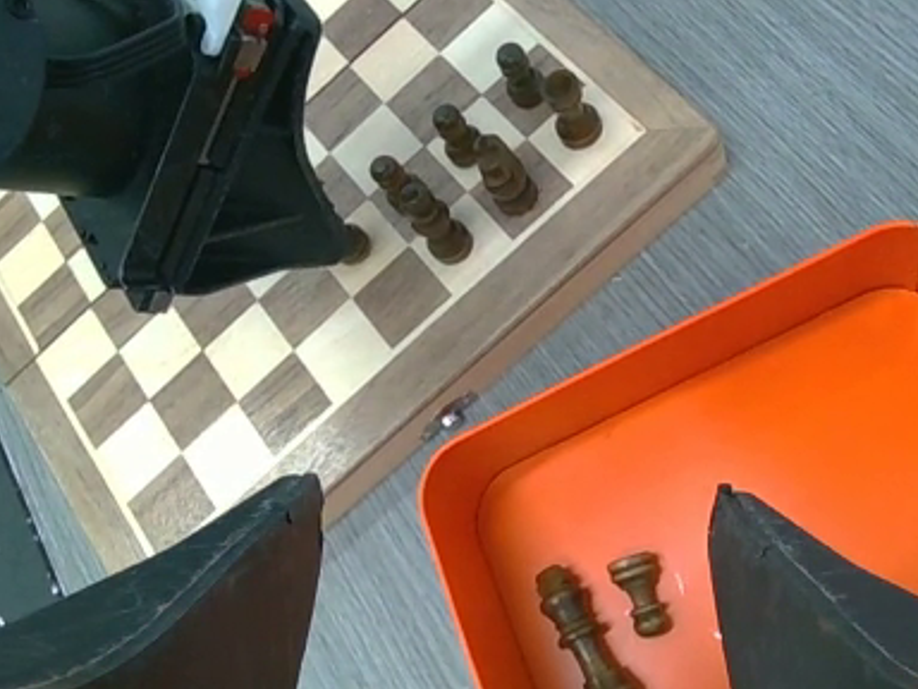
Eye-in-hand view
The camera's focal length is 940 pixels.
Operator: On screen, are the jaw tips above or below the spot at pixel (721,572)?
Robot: In the picture, the jaw tips are above the spot at pixel (721,572).
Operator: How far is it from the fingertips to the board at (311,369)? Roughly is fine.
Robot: About 9 in straight-line.
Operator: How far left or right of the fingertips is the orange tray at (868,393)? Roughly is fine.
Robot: Best guess: 5 in right.
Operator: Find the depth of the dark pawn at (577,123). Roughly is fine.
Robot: It's 14 in away.
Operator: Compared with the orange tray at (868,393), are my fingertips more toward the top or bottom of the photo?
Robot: The fingertips are nearer the bottom of the photo than the orange tray at (868,393).
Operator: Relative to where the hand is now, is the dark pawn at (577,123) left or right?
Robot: Confirmed: right.
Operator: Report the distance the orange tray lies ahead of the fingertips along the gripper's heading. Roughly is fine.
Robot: 5 in forward.
